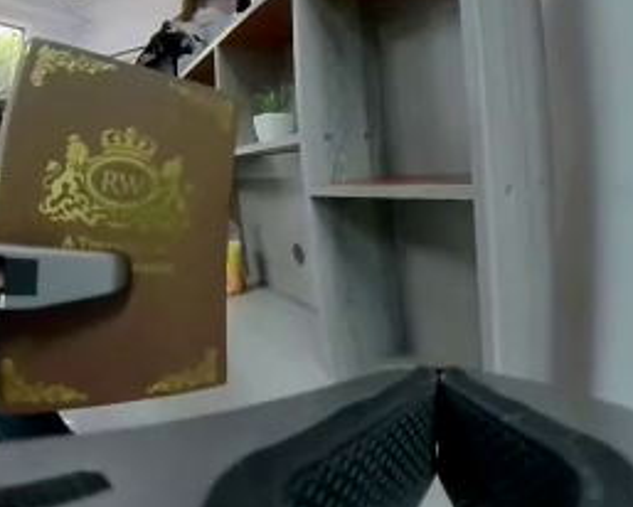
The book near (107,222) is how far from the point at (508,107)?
0.300 meters.

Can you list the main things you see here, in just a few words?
Book, grey shelves, potted plant, black grippers

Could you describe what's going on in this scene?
A brown item with ornate gold decoration is held up on the left by a grey gripper finger, in front of a grey wooden shelving unit. A small green plant in a white pot sits on one shelf, while the shelves nearer the right look empty. Another gripper with black textured pads fills the bottom of the view.

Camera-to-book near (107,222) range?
0.246 meters.

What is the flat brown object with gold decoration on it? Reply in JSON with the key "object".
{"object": "book"}

